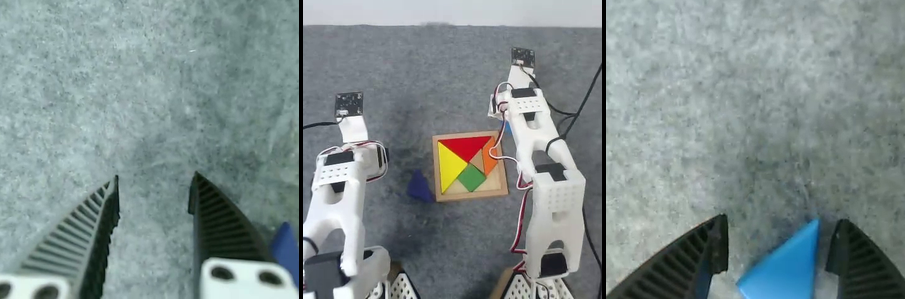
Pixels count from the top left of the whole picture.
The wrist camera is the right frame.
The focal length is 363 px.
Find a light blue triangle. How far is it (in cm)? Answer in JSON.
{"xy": [783, 295], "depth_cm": 11.6}
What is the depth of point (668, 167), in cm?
13.3
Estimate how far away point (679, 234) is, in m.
0.134
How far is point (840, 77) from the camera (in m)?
0.120
